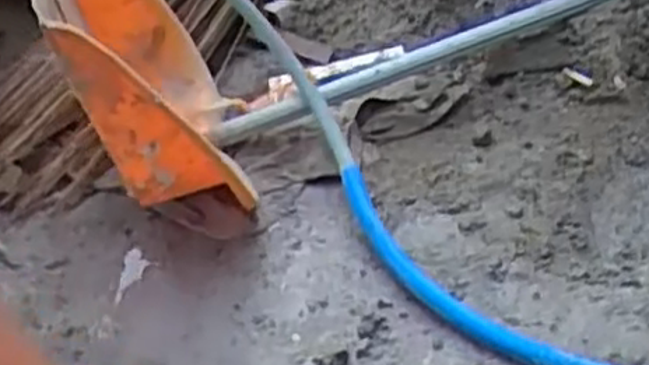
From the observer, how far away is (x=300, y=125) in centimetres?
92.2

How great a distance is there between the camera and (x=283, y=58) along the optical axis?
1026 mm

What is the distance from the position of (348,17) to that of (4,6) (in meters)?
0.41

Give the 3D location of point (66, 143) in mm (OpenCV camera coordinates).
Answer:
(-262, -40, 971)

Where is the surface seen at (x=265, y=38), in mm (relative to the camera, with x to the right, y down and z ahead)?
(-64, -157, 1026)

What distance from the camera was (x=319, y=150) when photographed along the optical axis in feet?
2.99

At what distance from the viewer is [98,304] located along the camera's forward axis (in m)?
0.82

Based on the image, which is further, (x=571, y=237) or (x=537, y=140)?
(x=537, y=140)

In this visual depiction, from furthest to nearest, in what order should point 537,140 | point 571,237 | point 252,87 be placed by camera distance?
point 252,87 → point 537,140 → point 571,237

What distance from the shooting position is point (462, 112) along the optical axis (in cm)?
93.2

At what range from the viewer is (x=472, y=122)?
0.92 metres

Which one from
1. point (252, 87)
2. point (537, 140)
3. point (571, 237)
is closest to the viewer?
point (571, 237)

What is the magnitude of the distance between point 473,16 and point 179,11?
315 mm

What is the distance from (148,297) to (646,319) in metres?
0.41

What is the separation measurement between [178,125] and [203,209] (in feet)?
0.47

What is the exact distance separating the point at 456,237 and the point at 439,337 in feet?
0.36

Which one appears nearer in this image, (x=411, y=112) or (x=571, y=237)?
(x=571, y=237)

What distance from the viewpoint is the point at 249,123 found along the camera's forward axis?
3.025 feet

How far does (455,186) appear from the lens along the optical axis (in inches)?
33.65

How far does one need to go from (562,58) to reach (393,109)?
17.7 cm

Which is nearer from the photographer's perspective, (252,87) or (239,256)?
(239,256)

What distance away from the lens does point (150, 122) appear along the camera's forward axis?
727 millimetres

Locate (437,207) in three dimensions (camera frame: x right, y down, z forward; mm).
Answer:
(101, 22, 839)
